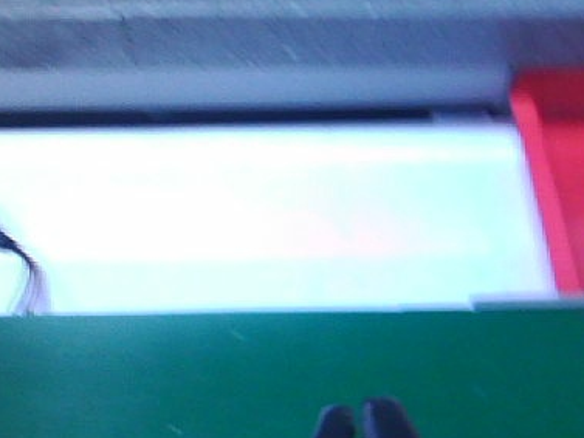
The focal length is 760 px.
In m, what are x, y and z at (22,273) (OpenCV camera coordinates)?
(-0.148, 0.030, 0.436)

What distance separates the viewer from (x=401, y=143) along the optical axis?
48.3 cm

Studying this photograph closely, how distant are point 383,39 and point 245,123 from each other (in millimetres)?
118

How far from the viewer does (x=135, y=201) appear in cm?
46.3

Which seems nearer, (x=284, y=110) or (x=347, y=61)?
(x=347, y=61)

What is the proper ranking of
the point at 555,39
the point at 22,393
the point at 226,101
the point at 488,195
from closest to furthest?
the point at 22,393 → the point at 555,39 → the point at 488,195 → the point at 226,101

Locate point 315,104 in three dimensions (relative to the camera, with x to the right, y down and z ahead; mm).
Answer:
(15, -73, 489)

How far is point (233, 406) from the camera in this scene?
0.308 metres

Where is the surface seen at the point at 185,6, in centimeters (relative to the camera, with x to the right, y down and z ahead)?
(-5.6, -11.3, 42.0)

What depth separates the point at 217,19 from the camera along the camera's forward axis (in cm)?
41.9

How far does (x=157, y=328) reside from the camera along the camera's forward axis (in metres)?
0.331

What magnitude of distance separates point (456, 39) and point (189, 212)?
0.182 m

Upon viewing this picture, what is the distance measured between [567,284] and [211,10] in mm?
236

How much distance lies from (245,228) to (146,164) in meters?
0.079

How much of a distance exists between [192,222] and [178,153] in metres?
0.053

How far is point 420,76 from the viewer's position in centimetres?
46.0

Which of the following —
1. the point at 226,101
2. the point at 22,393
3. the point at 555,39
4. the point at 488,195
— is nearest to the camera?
the point at 22,393

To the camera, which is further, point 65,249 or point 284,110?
point 284,110

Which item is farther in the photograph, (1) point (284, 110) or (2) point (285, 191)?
(1) point (284, 110)

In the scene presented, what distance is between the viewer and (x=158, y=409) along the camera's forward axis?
12.16 inches

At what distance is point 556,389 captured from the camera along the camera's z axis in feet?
1.002

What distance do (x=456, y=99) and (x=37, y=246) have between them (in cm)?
26.6

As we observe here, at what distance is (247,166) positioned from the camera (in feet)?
1.561
